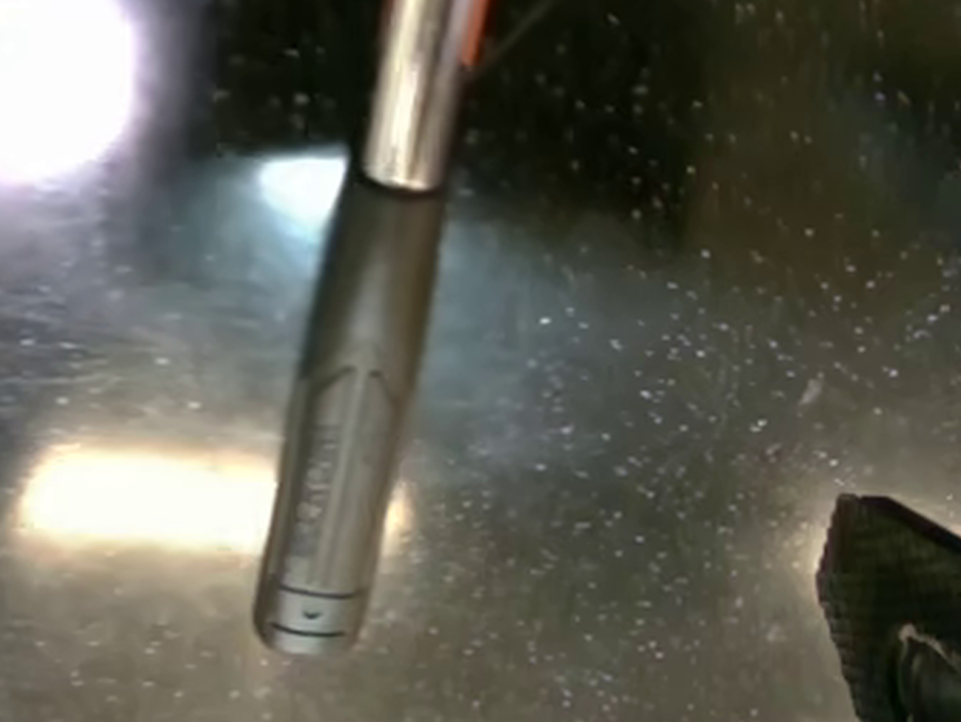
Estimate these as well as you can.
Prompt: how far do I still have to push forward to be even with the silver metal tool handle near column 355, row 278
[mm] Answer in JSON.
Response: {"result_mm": 28}

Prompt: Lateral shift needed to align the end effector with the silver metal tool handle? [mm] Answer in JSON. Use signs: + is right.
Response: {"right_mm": -6}

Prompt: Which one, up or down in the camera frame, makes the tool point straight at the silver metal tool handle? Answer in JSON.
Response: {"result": "up"}

